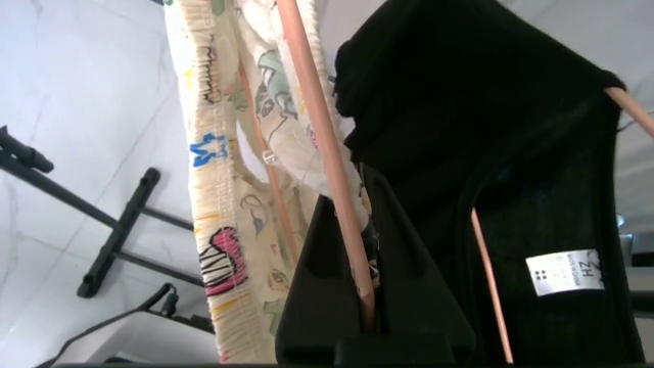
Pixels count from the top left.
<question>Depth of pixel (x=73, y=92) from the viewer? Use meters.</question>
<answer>1.083 meters</answer>
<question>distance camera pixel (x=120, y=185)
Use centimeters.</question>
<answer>103.5 centimeters</answer>
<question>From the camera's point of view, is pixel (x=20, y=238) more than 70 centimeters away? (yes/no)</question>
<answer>yes</answer>
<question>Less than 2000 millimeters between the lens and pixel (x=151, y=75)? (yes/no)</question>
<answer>yes</answer>
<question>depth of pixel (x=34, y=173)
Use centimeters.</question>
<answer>57.3 centimeters</answer>
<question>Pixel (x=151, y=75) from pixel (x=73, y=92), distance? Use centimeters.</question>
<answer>24.9 centimeters</answer>
